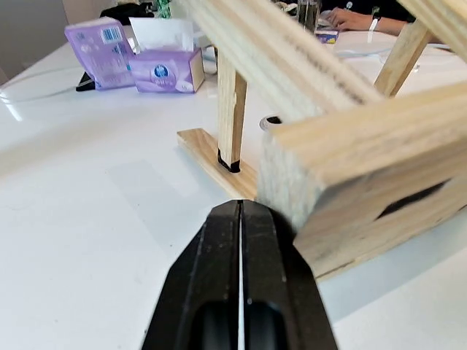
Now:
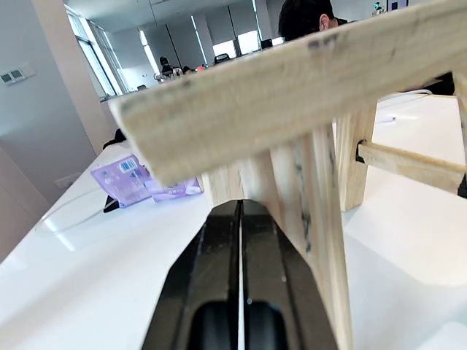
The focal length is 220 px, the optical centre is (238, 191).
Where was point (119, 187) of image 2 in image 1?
[97, 60]
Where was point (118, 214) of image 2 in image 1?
[92, 96]
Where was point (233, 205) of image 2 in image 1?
on the gripper
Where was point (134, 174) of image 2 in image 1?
[117, 49]
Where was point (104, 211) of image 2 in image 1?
[77, 89]
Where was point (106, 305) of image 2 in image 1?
[71, 172]
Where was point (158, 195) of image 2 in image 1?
[143, 82]
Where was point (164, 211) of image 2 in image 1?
[148, 101]
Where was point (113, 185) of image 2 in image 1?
[90, 56]
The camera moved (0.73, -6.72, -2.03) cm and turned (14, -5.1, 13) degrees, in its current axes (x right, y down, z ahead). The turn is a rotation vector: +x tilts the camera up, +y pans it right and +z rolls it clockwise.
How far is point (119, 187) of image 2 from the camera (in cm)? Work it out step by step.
Same point in image 1: (97, 60)
Lens distortion: small
Corrected for the turn = (97, 60) rotated by (-14, 5.1, -13) degrees = (117, 156)
Disparity in y = 156 - 187 = -31 px
Pixels from centre = 156 - 191 = -35 px
Depth = (focal length × move down - pixels from centre × move ahead) / disparity = (220 × (-6.72) - (-35) × (-2.03)) / (-31) = (-1478.4 - 71.05) / (-31) = -1549.45 / (-31) = 50.0 cm
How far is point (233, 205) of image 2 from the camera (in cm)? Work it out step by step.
Same point in image 1: it moves with the camera, so can't triangulate
Depth by eye ≈ 9.3 cm
